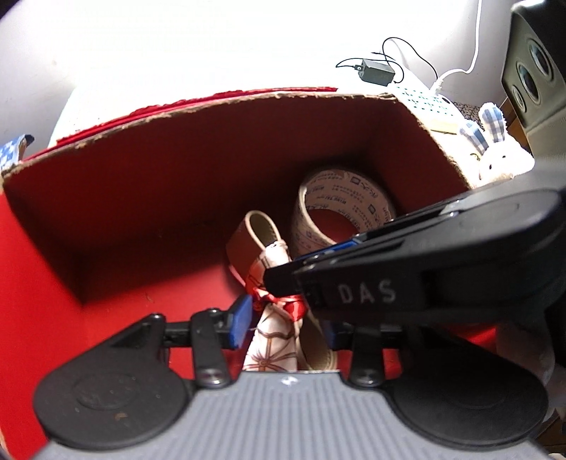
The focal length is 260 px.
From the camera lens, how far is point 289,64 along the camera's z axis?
0.417 m

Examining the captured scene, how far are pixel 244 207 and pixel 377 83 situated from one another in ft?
1.322

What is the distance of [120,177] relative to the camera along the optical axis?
13.9 centimetres

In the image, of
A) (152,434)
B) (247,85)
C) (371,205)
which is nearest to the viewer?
(152,434)

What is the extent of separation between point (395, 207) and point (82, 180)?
0.774 feet

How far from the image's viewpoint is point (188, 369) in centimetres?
16.9

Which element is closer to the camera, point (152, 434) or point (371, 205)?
point (152, 434)

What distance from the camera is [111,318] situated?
172mm

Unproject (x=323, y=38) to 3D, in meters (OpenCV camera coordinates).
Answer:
(0.069, -0.440, 0.464)

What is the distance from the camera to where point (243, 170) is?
188 mm

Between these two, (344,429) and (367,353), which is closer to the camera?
(344,429)

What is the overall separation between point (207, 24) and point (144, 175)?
409 millimetres

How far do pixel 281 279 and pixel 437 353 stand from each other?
0.280 ft

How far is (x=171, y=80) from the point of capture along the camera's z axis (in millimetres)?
341

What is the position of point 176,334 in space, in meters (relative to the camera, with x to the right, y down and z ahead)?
(-0.044, 0.038, 0.090)

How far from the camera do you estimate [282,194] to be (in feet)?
0.780

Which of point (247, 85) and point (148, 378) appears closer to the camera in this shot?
point (148, 378)

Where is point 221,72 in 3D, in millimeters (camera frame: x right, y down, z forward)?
(-118, -274, 370)

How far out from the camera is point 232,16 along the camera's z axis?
0.356 meters

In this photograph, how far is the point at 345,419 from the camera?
1.77 inches

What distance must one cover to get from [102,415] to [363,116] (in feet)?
0.721

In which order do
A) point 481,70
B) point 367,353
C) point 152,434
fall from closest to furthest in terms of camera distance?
point 152,434 → point 367,353 → point 481,70

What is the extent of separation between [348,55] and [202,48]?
0.320m
